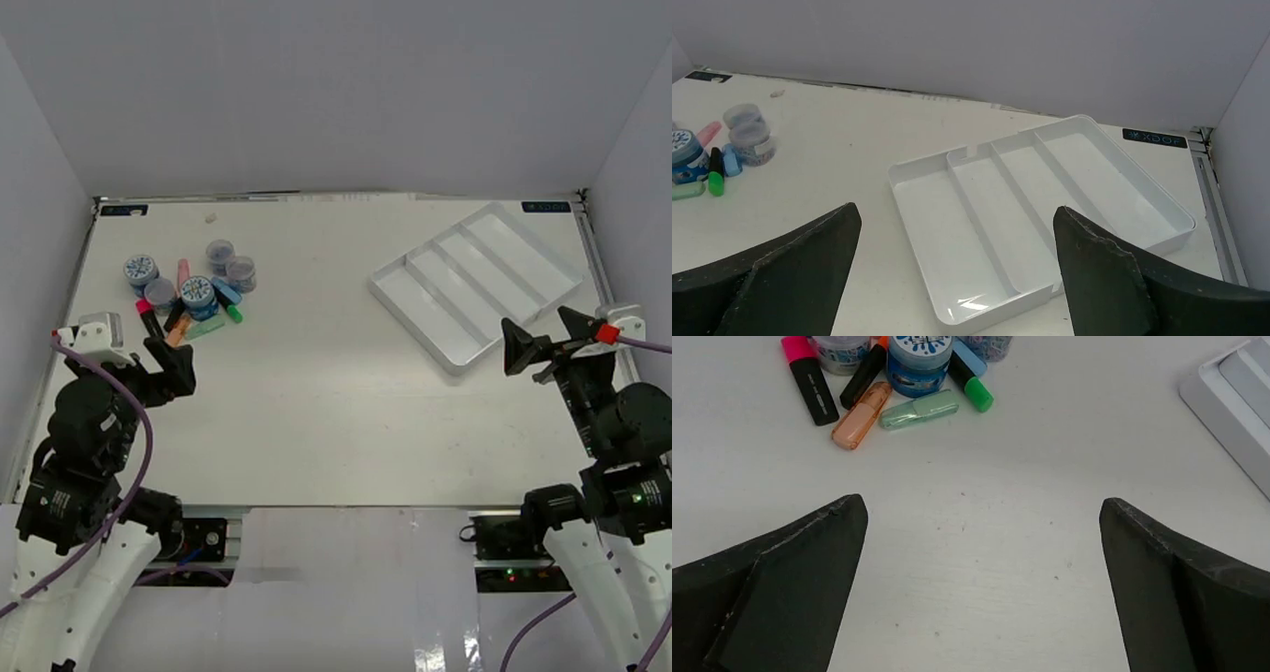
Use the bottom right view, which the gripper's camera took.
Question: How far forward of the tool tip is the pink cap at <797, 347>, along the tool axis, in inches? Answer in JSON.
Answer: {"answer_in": 10.9}

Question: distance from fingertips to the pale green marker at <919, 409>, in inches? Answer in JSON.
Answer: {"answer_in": 12.2}

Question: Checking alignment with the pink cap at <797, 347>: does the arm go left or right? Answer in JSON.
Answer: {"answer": "left"}

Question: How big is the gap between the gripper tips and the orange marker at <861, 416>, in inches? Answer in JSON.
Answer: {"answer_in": 12.1}

